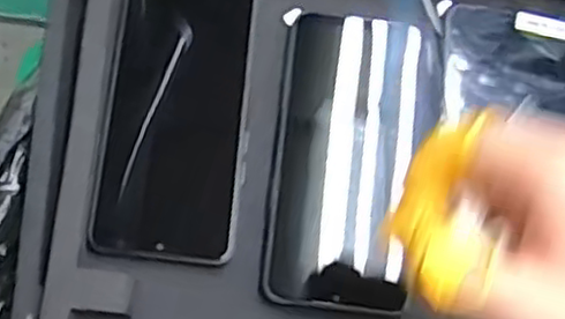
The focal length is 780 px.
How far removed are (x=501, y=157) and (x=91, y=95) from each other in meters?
0.240

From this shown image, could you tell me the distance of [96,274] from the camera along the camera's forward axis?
1.240 feet

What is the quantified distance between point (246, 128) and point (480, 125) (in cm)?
19.5

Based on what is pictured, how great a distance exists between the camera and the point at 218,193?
41.0 cm

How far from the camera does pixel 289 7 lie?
1.476ft

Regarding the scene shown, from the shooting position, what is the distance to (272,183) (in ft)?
1.373

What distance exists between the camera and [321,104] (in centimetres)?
43.8

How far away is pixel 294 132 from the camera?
430mm

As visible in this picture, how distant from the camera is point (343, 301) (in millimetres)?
401

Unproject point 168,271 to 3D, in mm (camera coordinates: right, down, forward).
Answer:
(-59, 57, 400)

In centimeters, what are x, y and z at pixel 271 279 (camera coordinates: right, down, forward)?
(-0.6, 6.2, 40.3)

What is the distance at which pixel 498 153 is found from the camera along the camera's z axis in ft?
0.769

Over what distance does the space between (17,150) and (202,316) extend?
0.155 meters

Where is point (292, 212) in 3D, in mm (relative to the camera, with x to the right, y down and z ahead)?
(5, 28, 415)

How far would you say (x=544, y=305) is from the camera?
22.9 cm
